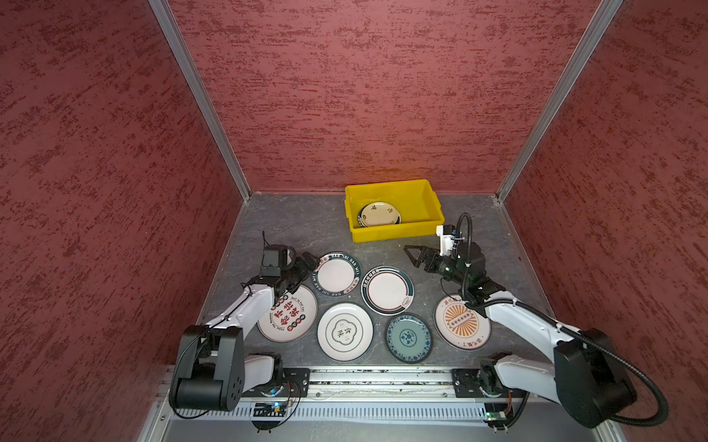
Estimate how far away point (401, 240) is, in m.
1.089
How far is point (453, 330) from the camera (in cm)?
85.0
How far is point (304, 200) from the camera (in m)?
1.224
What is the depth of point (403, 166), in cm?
115.7
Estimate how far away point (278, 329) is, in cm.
84.7
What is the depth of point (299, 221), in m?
1.153
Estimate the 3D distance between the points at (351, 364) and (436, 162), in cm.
84.0
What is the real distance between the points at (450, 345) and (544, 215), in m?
0.609
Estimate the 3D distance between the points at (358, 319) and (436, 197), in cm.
58.2
